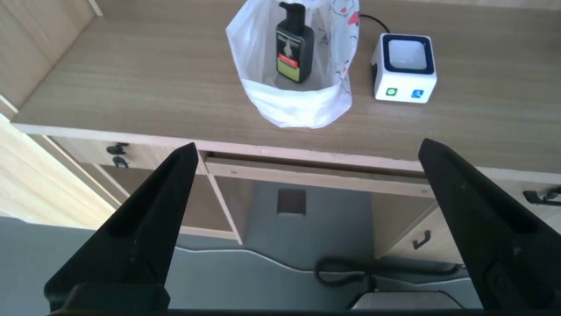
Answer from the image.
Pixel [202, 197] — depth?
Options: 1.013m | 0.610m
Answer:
1.013m
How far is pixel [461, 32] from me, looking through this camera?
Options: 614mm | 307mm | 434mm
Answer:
614mm
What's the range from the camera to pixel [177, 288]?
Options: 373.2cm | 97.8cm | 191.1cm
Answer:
97.8cm
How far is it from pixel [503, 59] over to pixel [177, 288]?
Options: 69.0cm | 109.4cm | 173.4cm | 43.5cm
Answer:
109.4cm
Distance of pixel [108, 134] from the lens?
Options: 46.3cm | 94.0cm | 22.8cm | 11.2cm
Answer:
46.3cm
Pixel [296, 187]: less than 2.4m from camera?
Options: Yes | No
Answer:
Yes
